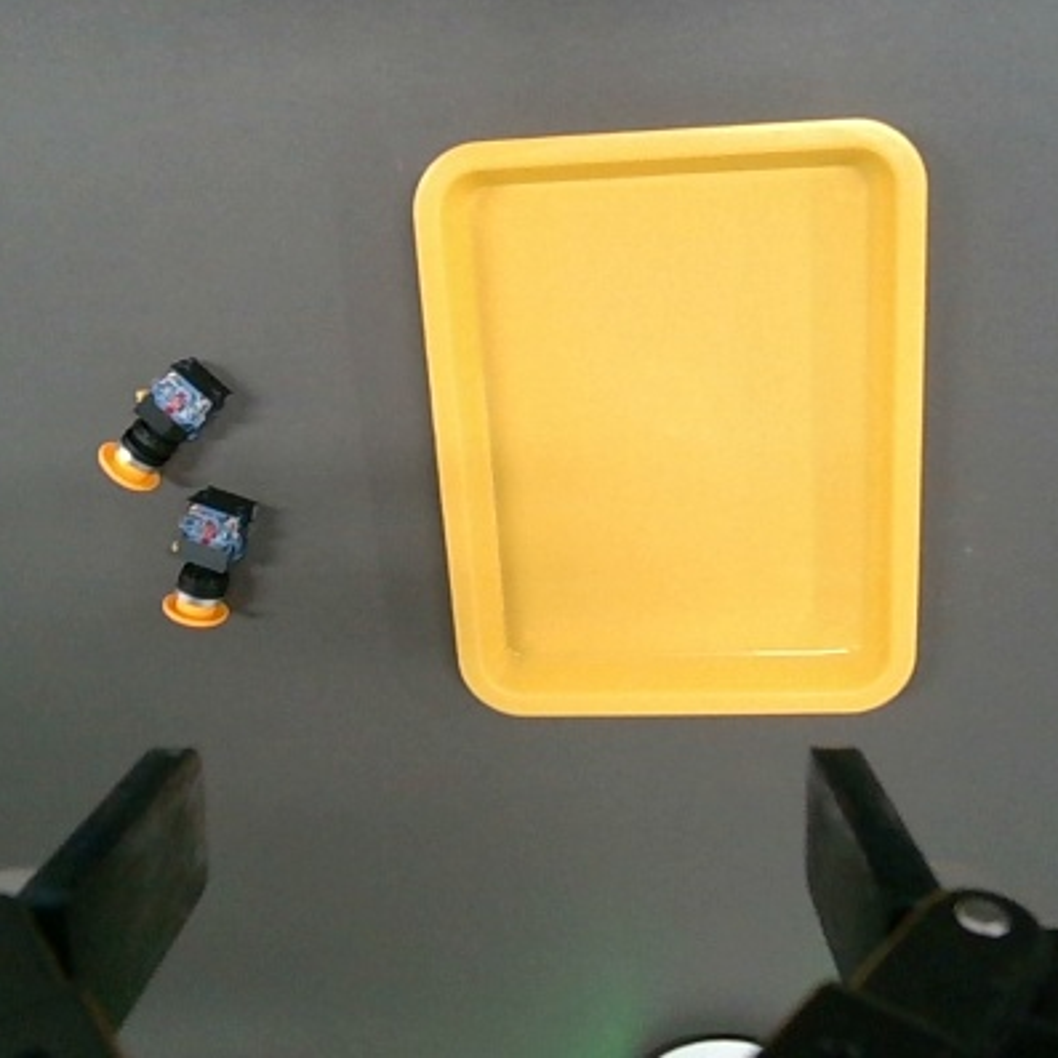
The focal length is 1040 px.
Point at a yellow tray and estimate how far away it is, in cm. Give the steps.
Location: (675, 419)
Opposite edges: (669, 132), (684, 716)
Size in pixels = √((684 − 669)² + (716 − 132)²) = 584 px
Real size ≈ 33.4 cm
Depth = focal length × real size / size in pixels = 1040 × 33.4 / 584 = 59.5 cm
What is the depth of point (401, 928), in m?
0.705
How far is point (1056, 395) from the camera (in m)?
0.566
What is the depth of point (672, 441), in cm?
59.5
